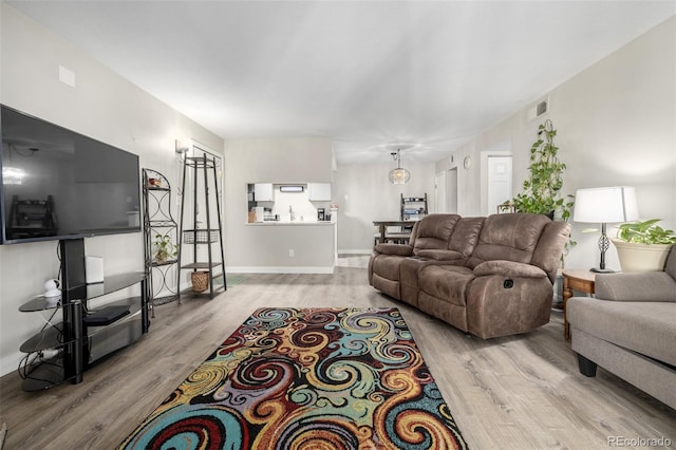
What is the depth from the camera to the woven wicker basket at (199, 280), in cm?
368.8
